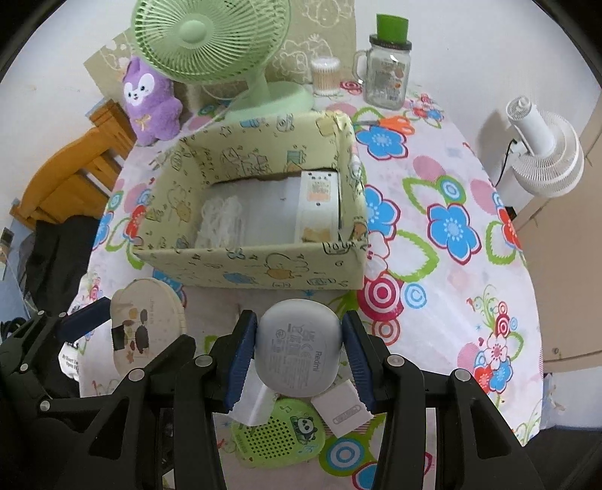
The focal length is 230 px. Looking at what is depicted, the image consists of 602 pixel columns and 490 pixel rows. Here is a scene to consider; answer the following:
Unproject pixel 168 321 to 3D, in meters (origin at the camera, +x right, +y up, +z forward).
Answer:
(-0.082, -0.040, 0.125)

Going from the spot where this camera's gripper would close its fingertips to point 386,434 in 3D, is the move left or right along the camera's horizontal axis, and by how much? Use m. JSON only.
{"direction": "right", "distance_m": 0.024}

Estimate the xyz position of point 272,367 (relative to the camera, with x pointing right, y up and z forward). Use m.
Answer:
(-0.013, -0.055, 0.107)

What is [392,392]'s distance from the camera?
0.203 ft

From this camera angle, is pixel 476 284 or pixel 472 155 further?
pixel 472 155

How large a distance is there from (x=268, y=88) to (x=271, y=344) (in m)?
0.428

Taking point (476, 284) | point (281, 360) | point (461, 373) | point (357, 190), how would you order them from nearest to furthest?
point (461, 373), point (281, 360), point (357, 190), point (476, 284)

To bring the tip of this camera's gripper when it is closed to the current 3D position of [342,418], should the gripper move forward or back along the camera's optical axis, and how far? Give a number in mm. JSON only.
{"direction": "forward", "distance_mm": 37}

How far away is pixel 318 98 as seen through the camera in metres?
0.381

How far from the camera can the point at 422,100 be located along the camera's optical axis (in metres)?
0.360

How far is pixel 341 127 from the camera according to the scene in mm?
205

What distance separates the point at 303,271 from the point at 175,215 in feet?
0.514

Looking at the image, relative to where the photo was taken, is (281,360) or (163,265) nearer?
(281,360)

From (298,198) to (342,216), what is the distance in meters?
0.078

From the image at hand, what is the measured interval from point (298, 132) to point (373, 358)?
0.740 ft

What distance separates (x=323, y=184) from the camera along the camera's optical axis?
255mm

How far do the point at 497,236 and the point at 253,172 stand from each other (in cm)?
34.3

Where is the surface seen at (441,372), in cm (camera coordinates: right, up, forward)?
(14.8, -12.0, 18.7)

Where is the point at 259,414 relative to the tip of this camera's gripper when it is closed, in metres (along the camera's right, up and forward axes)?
(-0.033, -0.092, 0.028)

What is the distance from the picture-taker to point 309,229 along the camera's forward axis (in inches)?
9.21

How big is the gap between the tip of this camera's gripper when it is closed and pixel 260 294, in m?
0.124

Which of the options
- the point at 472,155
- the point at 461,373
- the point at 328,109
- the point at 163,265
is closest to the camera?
the point at 461,373

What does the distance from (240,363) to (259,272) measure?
0.333ft

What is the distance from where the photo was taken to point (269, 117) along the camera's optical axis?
211 millimetres

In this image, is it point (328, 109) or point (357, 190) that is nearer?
point (357, 190)

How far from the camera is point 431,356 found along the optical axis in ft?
0.642

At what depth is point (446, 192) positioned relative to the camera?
0.265 metres
